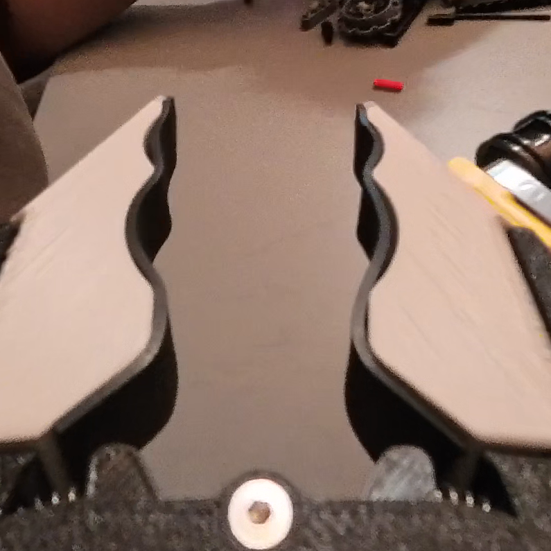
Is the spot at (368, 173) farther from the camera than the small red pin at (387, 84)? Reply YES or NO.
NO.
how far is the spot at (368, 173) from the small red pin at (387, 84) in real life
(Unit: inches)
Approximately 7.8 inches.
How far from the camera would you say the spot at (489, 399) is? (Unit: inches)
Approximately 2.8 inches.
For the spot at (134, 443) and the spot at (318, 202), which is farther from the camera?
The spot at (318, 202).
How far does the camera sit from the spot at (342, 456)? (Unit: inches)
Approximately 7.7 inches.
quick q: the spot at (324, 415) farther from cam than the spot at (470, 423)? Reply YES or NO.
YES.
